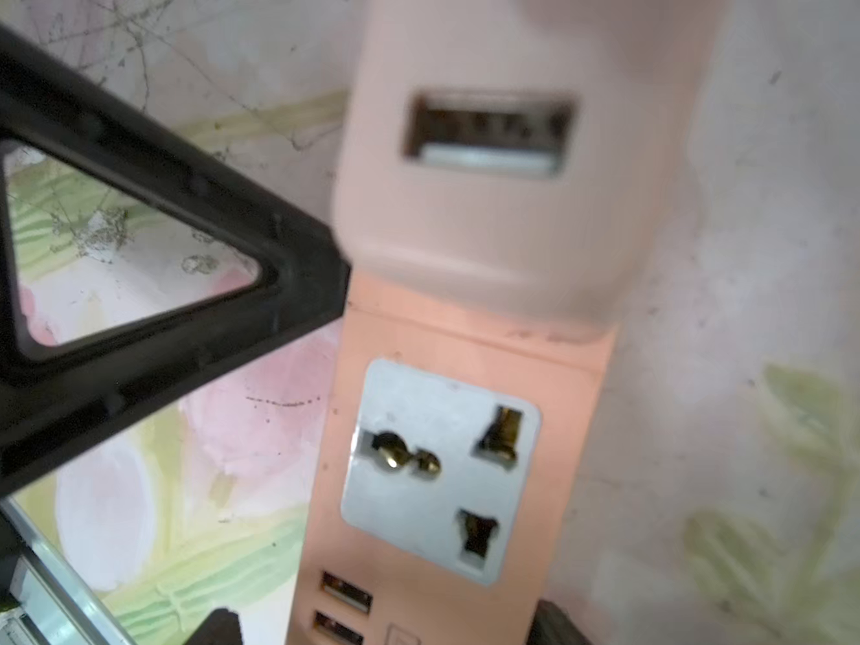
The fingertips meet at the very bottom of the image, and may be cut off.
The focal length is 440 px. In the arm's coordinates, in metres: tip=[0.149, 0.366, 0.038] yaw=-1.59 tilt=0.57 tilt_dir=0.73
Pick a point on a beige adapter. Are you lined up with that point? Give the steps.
Beige adapter: pixel (476, 449)
Spot straight below the gripper: (379, 628)
Error right in the picture ~ 0.021 m
Error up in the picture ~ 0.039 m
Picture right, in the arm's axes = (cos(yaw), sin(yaw)) = (cos(-1.59), sin(-1.59)) = (-0.019, -1.000)
Picture up, in the arm's axes = (-sin(yaw), cos(yaw)) = (1.000, -0.019)
Move = error right * picture right + error up * picture up = 0.021 * (-0.019, -1.000) + 0.039 * (1.000, -0.019) = (0.039, -0.022) m
Goal = tip + move = (0.149, 0.366) + (0.039, -0.022) = (0.188, 0.344) m
Length of the move = sqrt(0.039**2 + (-0.022)**2) = 0.045 m
Lined up (within 0.02 m)? 0.045 >= 0.02, so no
